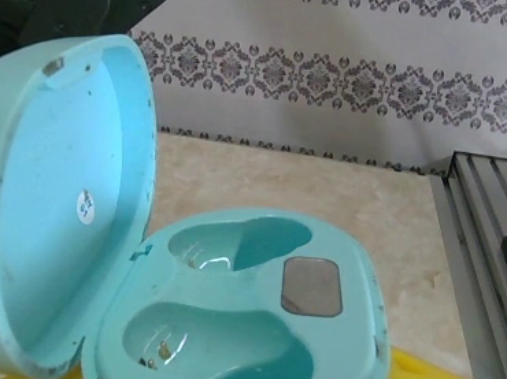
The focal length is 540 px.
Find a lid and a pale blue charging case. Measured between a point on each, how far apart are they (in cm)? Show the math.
Lid: pixel (36, 197), depth: about 7.4 cm
Pale blue charging case: pixel (224, 334), depth: about 7.4 cm
Gap across the image: about 3.2 cm
Depth gap = 7.4 - 7.4 = 0.0 cm
Total distance = sqrt(gap across the image^2 + depth gap^2) = sqrt(3.2^2 + 0.0^2) = 3.2 cm
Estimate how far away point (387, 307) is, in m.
0.423
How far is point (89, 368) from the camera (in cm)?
6.6
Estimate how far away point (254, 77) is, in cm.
73.1
